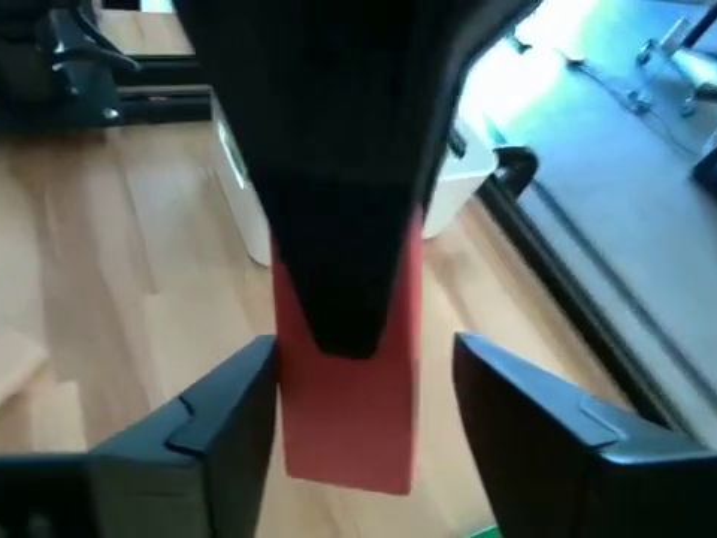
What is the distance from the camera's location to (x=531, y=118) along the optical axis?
235.3cm

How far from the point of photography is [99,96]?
1.219ft

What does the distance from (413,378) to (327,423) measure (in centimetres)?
2.0

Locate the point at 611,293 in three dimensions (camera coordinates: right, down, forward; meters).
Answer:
(0.887, 0.087, 1.760)

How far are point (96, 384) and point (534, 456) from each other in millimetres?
270

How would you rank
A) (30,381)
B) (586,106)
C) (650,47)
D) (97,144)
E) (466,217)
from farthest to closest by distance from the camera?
1. (650,47)
2. (586,106)
3. (466,217)
4. (97,144)
5. (30,381)

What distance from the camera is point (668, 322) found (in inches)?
69.28

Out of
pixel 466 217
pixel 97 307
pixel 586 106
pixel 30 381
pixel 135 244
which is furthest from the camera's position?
pixel 586 106

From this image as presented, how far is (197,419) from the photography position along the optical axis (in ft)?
0.217

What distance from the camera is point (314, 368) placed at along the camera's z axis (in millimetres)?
98

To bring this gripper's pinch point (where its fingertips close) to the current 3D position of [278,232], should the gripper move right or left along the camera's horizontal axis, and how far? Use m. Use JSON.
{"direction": "left", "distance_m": 0.017}

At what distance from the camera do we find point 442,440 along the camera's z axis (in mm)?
318

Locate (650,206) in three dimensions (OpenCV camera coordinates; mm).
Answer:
(1258, -268, 2170)

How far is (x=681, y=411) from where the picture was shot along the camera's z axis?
1.208 ft

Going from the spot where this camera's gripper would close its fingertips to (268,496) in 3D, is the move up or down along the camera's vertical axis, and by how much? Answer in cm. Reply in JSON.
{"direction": "down", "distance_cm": 10.8}

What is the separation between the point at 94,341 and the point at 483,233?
329mm

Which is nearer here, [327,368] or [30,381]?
[327,368]

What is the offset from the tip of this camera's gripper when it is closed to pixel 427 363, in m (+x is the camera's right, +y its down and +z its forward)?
(0.046, 0.049, 0.240)

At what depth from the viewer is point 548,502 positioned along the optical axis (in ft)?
0.234

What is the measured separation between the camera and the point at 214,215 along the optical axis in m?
0.373

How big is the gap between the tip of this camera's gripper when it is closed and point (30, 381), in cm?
24.8

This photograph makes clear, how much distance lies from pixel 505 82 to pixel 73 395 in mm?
2639

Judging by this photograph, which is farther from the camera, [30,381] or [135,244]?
[135,244]

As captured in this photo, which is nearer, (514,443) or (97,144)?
(514,443)

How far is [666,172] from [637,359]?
7.932 ft

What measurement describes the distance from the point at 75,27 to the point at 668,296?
6.657 feet

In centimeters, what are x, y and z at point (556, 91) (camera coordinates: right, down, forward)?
(103.3, -92.8, 260.3)
